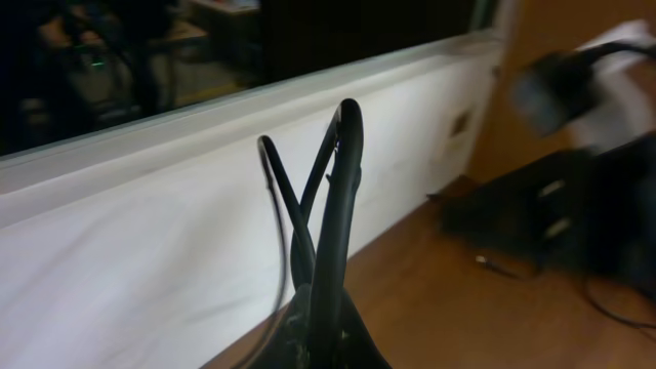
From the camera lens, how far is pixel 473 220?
0.638 ft

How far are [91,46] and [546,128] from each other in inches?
85.62

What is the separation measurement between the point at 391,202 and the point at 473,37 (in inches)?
16.10

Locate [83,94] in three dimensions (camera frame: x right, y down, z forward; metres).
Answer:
(-1.345, -0.496, 1.807)

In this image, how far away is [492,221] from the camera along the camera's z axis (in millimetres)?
190

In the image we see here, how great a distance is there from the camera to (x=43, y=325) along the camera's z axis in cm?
30.6

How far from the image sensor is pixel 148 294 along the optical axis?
37.5 centimetres

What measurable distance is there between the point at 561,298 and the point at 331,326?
76.4 cm

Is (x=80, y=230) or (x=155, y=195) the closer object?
(x=80, y=230)

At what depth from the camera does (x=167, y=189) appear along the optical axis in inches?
13.01

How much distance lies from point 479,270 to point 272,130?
55.0 cm

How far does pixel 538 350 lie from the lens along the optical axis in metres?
0.563

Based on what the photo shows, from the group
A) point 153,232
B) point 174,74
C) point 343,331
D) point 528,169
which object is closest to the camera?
point 343,331

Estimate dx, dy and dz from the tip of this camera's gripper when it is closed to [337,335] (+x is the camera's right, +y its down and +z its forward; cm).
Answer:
(0.3, -0.4, -2.9)

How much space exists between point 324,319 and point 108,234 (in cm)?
31.2

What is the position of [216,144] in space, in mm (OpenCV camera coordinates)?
(-119, -44, 353)

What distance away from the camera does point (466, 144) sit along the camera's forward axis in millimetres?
889

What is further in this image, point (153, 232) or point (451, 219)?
point (153, 232)

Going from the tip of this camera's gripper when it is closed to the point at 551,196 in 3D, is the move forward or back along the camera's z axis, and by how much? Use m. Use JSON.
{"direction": "forward", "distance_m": 0.083}

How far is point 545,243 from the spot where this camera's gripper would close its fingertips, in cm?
14.4

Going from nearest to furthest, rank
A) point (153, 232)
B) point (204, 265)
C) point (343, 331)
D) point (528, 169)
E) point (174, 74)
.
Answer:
point (343, 331) < point (528, 169) < point (153, 232) < point (204, 265) < point (174, 74)

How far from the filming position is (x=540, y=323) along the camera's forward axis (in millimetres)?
604

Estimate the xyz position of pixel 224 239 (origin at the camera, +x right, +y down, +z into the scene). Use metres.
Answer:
(-0.131, 0.068, 0.421)

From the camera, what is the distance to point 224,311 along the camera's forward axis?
0.492 meters

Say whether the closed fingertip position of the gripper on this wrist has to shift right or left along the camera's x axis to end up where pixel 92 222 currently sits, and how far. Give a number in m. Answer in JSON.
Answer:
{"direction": "left", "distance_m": 0.209}

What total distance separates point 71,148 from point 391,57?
468 millimetres

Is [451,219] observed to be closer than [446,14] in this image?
Yes
